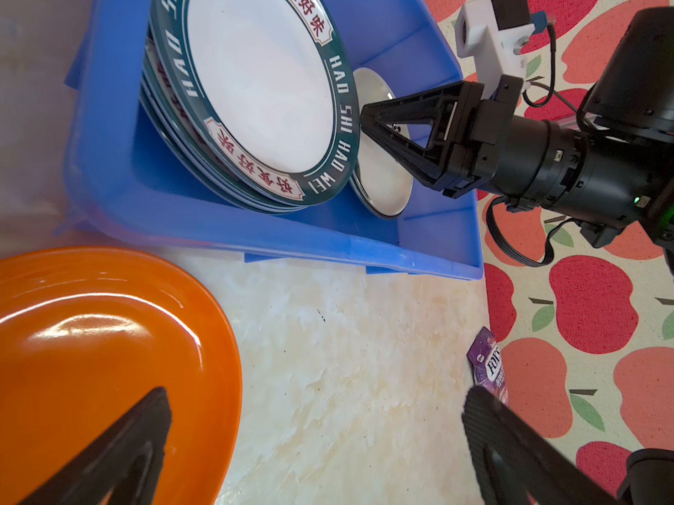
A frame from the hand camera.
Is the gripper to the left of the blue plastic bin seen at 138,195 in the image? No.
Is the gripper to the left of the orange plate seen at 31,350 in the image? No.
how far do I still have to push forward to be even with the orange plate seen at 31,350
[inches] 1 inch.
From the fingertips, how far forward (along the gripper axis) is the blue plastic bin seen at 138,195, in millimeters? 14 millimeters.
